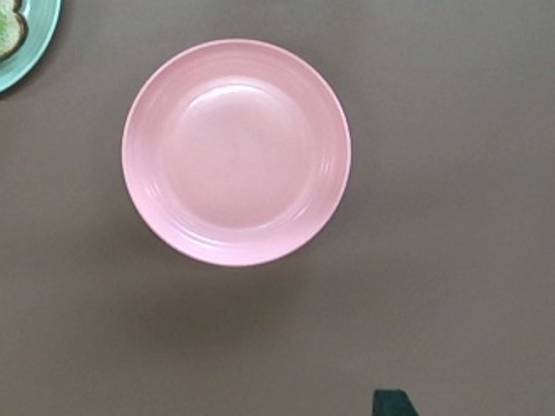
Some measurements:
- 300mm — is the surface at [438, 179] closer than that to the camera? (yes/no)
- no
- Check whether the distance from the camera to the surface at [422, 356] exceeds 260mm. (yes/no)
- yes
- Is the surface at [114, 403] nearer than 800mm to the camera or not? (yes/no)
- yes
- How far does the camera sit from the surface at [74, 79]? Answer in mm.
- 561mm
